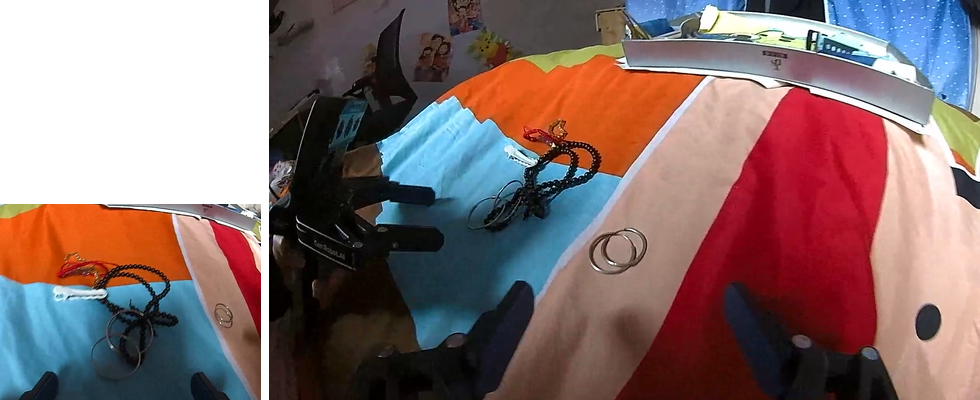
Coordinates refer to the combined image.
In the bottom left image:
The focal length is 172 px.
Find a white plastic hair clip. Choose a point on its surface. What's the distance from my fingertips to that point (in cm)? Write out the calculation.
Where the fingertips would meet: at (124, 371), depth ≈ 13.1 cm
White plastic hair clip: at (80, 293), depth ≈ 17.9 cm
Forward = object depth − fingertip depth = 17.9 − 13.1 = 4.8 cm
Right of the fingertips ≈ -4.8 cm
Down from the fingertips ≈ -7.0 cm
Total distance = √(forward² + right² + down²) = √(4.8² + (-4.8)² + (-7.0)²) = 9.8 cm
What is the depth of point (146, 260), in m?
0.212
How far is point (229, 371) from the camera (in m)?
0.155
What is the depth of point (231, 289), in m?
0.215
